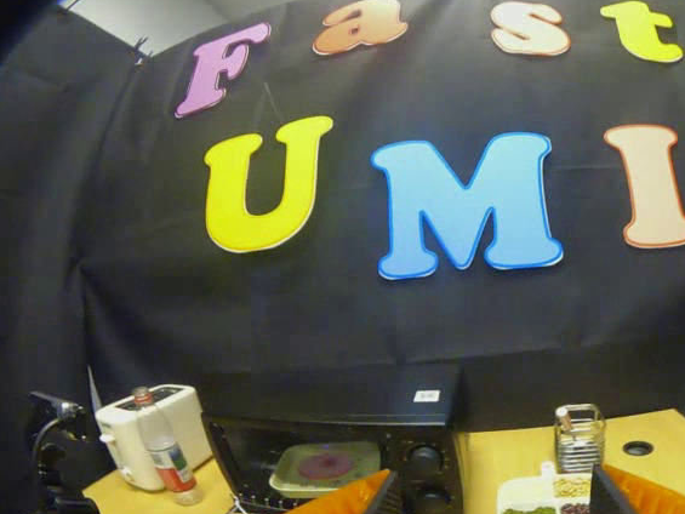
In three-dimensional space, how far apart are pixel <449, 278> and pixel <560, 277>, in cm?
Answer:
Approximately 20.3 cm.
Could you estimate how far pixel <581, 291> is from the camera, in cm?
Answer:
About 59.0 cm from the camera.
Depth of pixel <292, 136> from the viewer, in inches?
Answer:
Looks like 31.8 in.
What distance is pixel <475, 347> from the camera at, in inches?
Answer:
I'd estimate 25.3 in.
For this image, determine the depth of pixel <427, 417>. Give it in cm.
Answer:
Somewhere near 35.0 cm.
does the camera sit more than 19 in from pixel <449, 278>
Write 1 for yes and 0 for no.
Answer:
1
